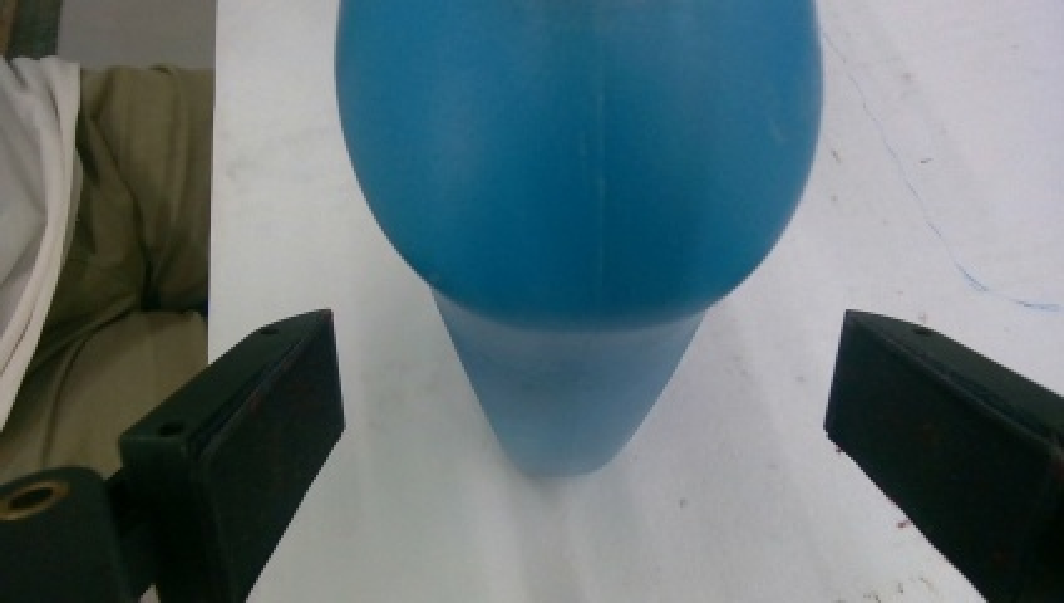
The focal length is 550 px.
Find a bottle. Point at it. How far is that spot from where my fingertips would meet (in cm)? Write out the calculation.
Where the fingertips would meet: pixel (574, 332), depth ≈ 11.2 cm
Bottle: pixel (578, 189), depth ≈ 4.6 cm
Forward = object depth − fingertip depth = 4.6 − 11.2 = -6.6 cm
Right of the fingertips ≈ -0.5 cm
Down from the fingertips ≈ -1.6 cm
Straight-line distance = √(forward² + right² + down²) = √((-6.6)² + (-0.5)² + (-1.6)²) = 6.8 cm
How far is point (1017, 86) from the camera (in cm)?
25.3
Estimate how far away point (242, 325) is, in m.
0.219
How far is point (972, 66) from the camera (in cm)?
25.9
